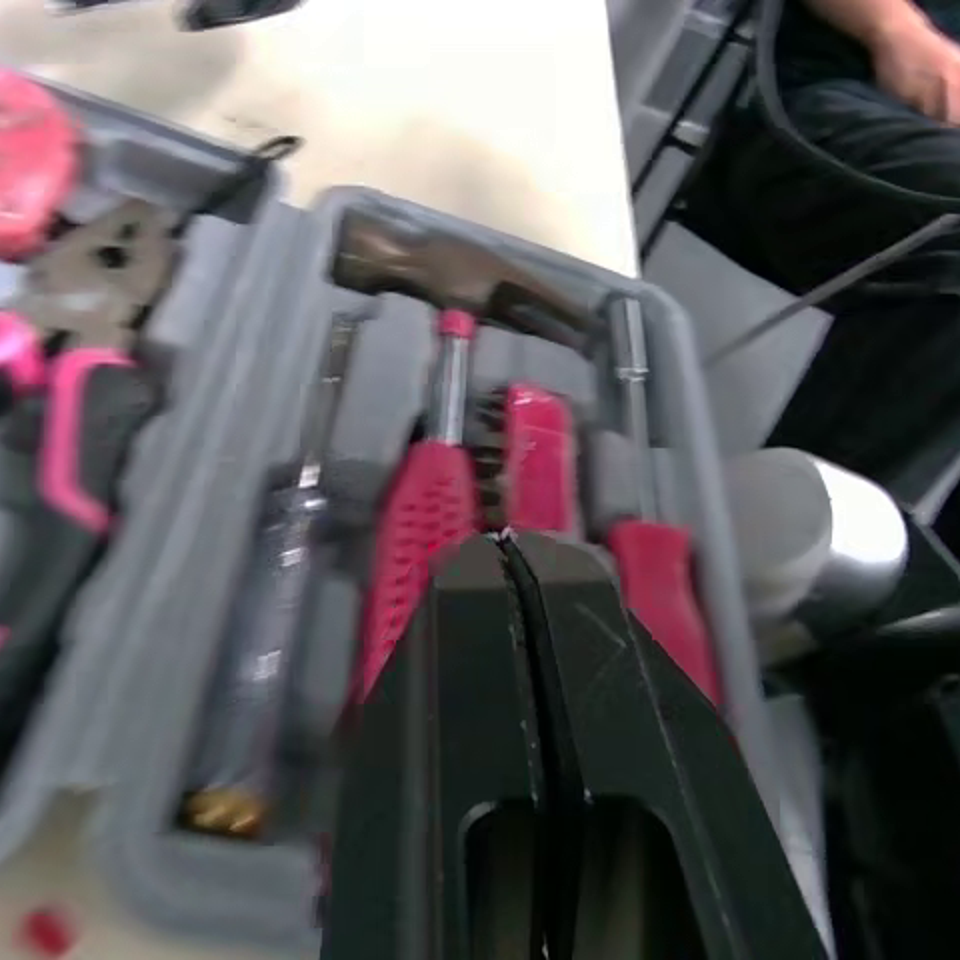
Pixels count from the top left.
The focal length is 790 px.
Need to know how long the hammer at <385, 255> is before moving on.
About 0.074m
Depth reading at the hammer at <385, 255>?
About 0.223m
